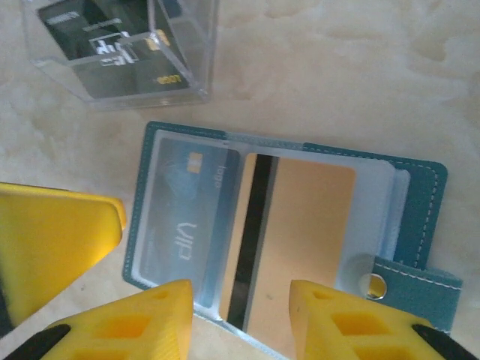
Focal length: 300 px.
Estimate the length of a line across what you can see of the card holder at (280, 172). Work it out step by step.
Actual span: about 16.8 cm
Opposite edges: (131, 225), (449, 274)
Apparent span = sqrt((449 - 131)^2 + (274 - 225)^2) = 322 px
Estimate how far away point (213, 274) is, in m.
0.15
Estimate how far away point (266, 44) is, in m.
0.15
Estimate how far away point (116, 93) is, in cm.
19.0
